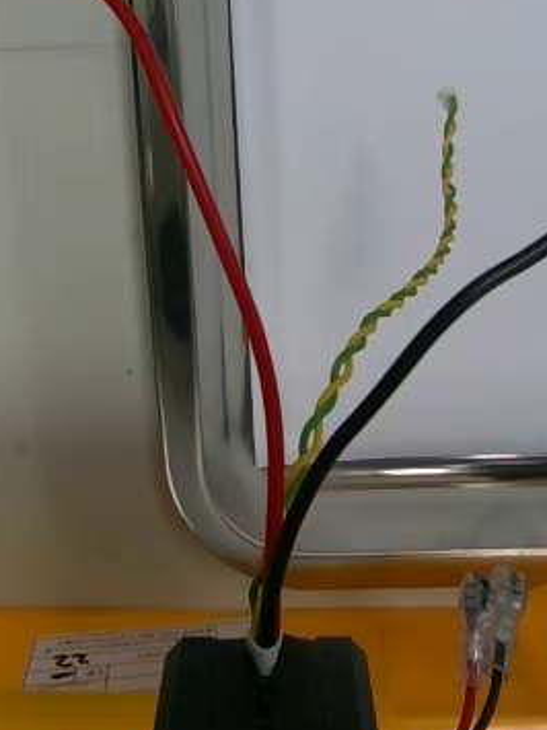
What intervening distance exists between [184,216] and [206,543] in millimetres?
90

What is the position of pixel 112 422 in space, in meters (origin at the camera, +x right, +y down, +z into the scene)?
(-0.050, 0.017, 0.258)

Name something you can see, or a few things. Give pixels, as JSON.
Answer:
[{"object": "twisted yellow cable", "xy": [449, 194]}, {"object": "red cable", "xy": [186, 167]}, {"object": "black cable", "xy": [494, 278]}]

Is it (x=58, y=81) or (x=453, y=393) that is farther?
(x=453, y=393)

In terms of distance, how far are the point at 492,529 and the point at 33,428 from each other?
141 mm

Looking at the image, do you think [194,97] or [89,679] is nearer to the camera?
[194,97]

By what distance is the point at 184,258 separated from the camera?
0.20m

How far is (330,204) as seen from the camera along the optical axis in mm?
227

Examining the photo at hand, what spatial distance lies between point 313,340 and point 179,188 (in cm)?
6.6

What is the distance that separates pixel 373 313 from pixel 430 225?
1.18 inches

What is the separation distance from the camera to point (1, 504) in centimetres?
26.9

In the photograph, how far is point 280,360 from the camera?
9.56 inches

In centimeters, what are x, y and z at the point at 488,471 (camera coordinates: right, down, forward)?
(6.4, 3.1, 24.9)

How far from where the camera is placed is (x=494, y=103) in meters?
0.22

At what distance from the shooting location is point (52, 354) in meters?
0.25

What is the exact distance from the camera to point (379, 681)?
229 millimetres

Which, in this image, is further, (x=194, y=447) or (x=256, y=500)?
(x=256, y=500)

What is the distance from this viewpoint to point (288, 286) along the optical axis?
0.23 meters
